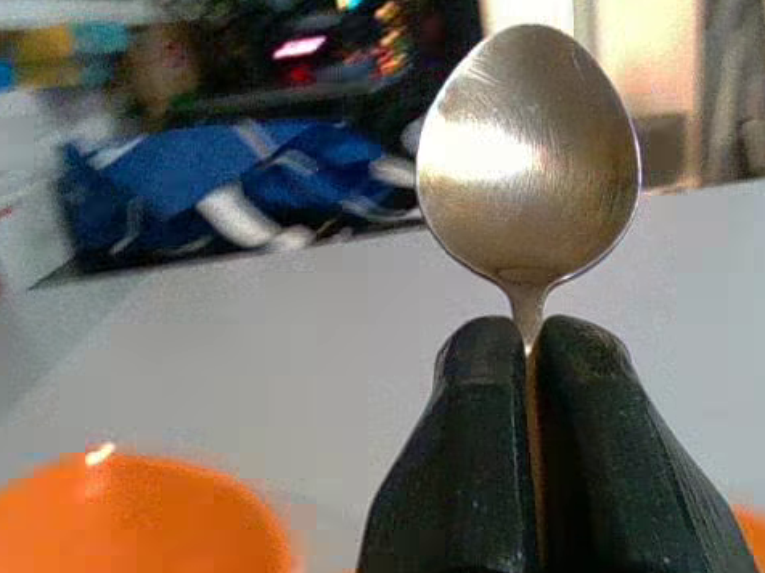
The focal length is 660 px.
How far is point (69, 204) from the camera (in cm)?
78.0
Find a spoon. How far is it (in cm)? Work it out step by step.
Position in the image: (526, 154)
Edge pixels: (452, 254), (605, 74)
Span in the image = sqrt((605 - 452)^2 + (254 - 74)^2) = 236 px
True span: about 4.7 cm
Distance from the camera = focal length * true span / span in the image = 660 * 4.7 / 236 = 13.1 cm
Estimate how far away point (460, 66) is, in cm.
13.5
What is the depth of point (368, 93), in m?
0.912
